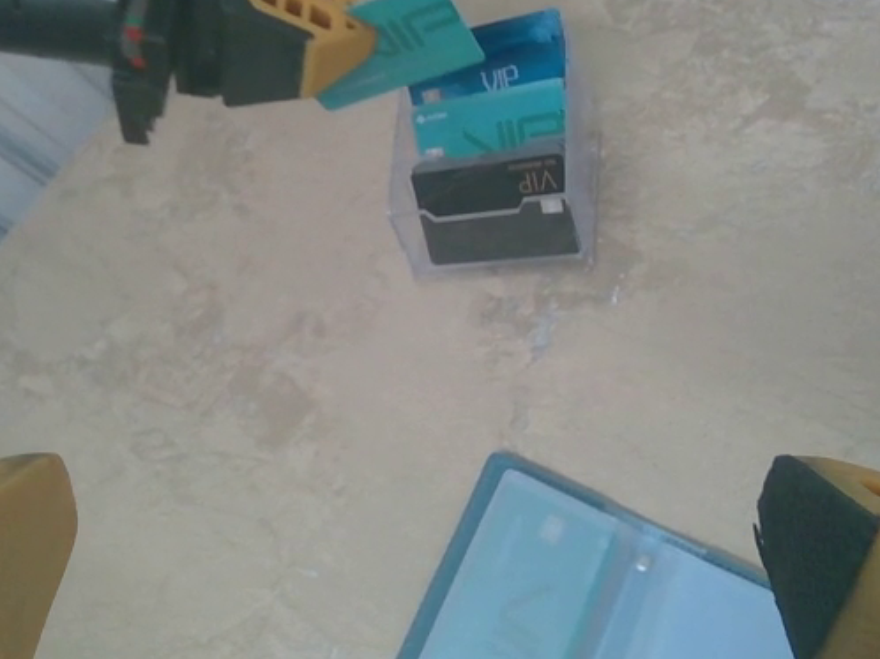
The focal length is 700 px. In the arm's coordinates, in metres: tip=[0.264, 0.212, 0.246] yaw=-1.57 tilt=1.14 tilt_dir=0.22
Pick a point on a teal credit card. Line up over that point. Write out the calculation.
Teal credit card: pixel (426, 39)
Where the gripper would land: (674, 648)
Offset right in the image ≈ -0.042 m
Offset up in the image ≈ 0.226 m
Image right, in the arm's axes = (cos(yaw), sin(yaw)) = (cos(-1.57), sin(-1.57)) = (0.001, -1.000)
Image up, in the arm's axes = (-sin(yaw), cos(yaw)) = (1.000, 0.001)
Move = offset right × image right + offset up × image up = -0.042 × (0.001, -1.000) + 0.226 × (1.000, 0.001) = (0.226, 0.042) m
New position = tip + move = (0.264, 0.212) + (0.226, 0.042) = (0.490, 0.254) m
Distance to move = √(0.226² + 0.042²) = 0.230 m
Lined up already (within 0.02 m)? 0.230 ≥ 0.02, so no
